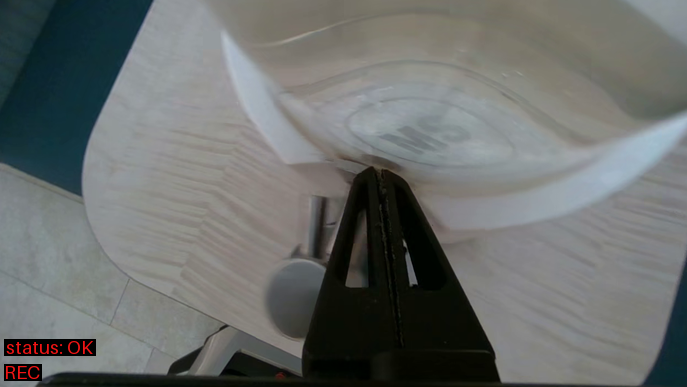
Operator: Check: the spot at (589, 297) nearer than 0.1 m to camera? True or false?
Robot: False
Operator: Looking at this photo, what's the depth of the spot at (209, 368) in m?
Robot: About 0.883 m
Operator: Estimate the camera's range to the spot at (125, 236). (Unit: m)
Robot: About 0.414 m
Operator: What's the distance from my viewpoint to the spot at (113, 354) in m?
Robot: About 1.214 m
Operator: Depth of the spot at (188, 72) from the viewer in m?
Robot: About 0.434 m
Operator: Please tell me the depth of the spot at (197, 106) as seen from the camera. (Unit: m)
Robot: About 0.424 m
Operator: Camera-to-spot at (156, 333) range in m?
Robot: About 1.201 m
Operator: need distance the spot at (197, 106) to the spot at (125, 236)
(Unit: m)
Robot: About 0.174 m
